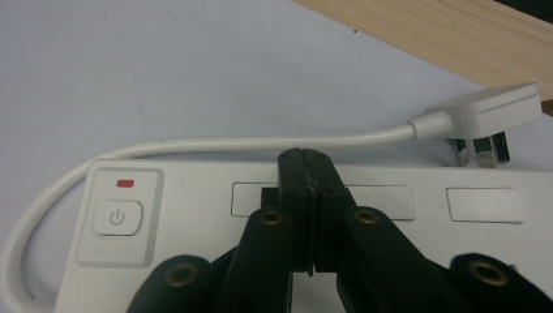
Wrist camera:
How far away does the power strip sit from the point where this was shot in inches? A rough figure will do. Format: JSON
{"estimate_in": 4}
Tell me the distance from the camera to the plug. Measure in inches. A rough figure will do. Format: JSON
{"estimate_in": 5}
